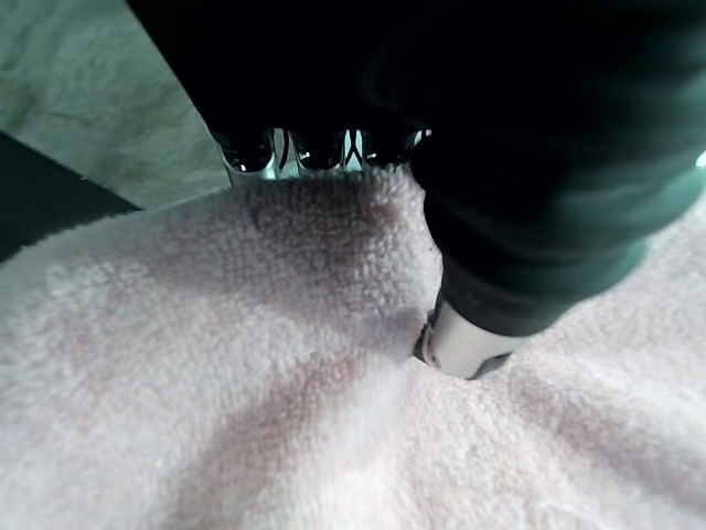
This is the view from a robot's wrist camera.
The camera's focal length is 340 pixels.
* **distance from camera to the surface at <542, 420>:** 4.9 inches
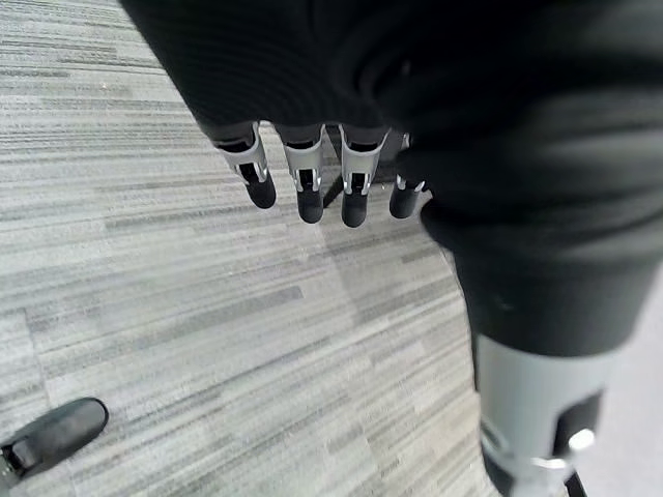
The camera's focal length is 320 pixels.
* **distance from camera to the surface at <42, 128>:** 21.2 inches
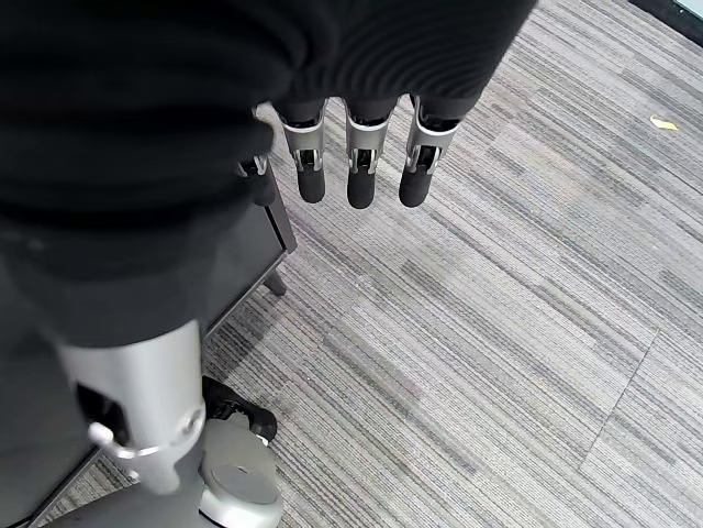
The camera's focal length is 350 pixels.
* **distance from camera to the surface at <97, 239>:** 2.3 inches
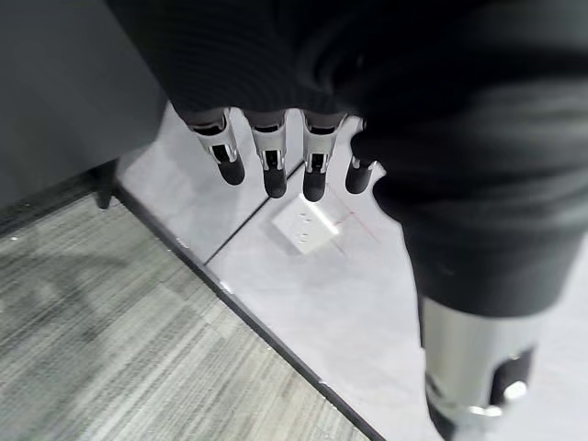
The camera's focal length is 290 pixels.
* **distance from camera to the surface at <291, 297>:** 22.1 inches
